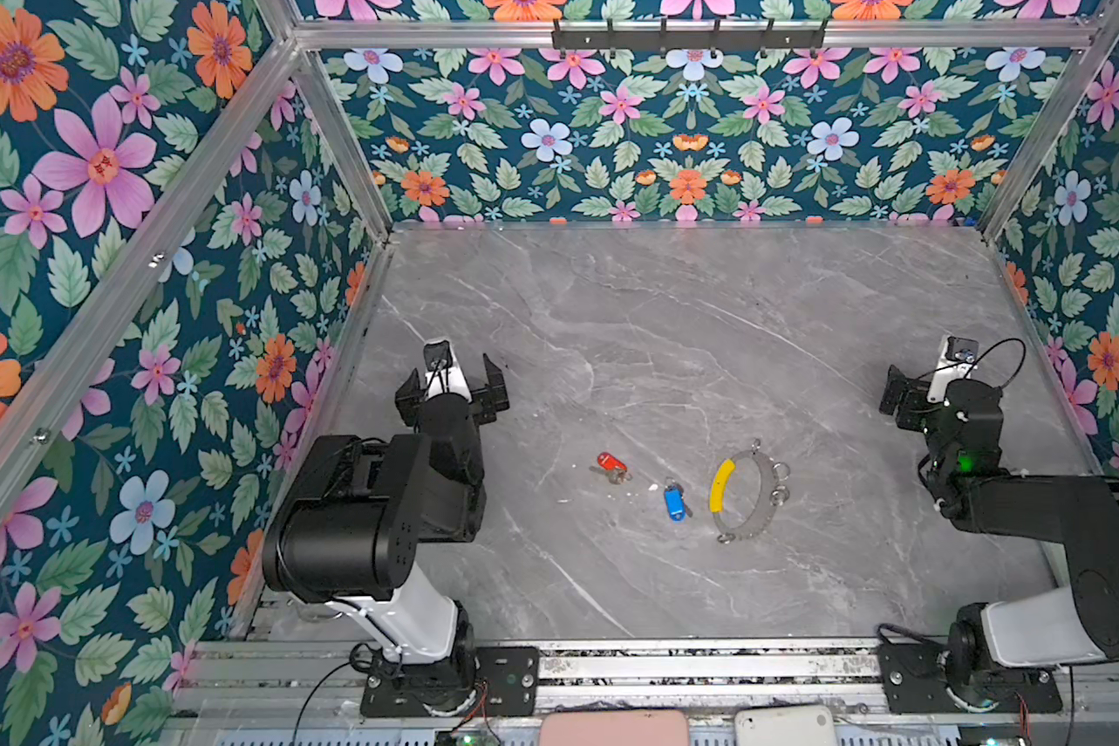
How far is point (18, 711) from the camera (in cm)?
57.0
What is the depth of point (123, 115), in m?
0.684
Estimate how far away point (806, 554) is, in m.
0.853
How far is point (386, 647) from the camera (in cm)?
60.3
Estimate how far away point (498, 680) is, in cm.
75.4
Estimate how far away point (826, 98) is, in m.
1.059
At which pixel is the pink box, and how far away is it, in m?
(570, 742), 0.701 m
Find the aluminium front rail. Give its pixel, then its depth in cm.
(250, 683), 76.4 cm
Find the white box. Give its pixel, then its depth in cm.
(792, 740), 70.7 cm
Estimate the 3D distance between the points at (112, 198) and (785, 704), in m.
0.925
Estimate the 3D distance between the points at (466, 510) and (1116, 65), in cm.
109.1
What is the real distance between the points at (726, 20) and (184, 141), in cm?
73.2
